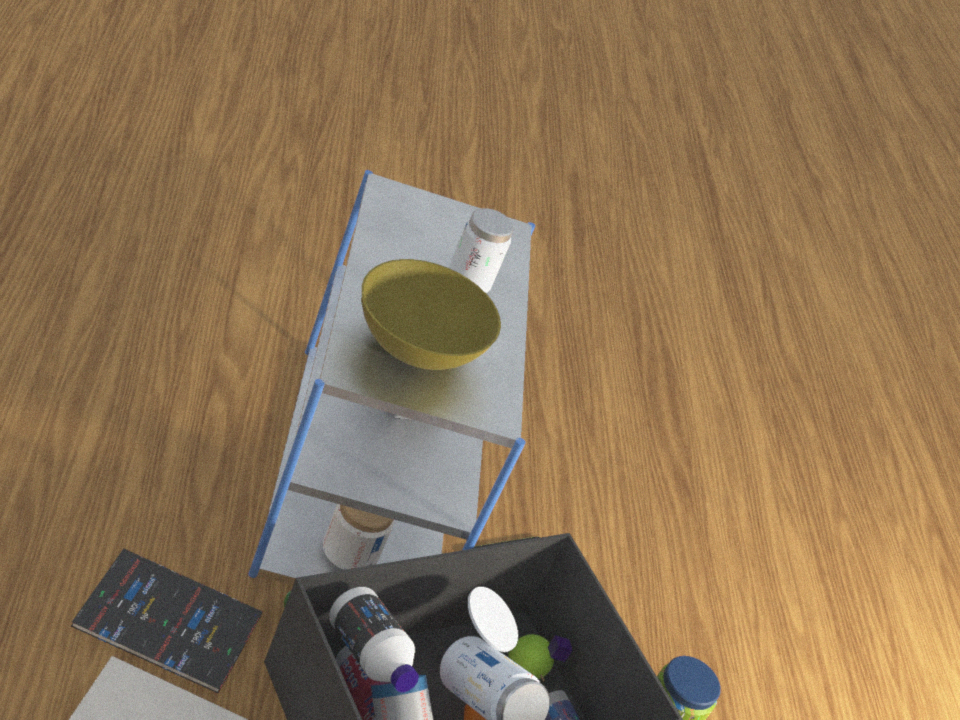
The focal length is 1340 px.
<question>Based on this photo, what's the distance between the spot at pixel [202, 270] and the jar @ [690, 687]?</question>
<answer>approximately 1.05m</answer>
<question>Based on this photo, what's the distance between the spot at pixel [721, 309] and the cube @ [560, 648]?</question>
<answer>approximately 1.10m</answer>
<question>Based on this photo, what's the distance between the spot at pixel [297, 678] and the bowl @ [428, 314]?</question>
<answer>approximately 0.48m</answer>
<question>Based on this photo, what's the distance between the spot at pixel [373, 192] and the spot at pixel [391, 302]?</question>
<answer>approximately 0.27m</answer>
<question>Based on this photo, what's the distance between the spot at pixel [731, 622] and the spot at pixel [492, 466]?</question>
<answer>approximately 0.43m</answer>
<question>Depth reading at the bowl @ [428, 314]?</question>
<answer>approximately 1.72m</answer>
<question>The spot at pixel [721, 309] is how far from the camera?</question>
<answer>approximately 2.67m</answer>
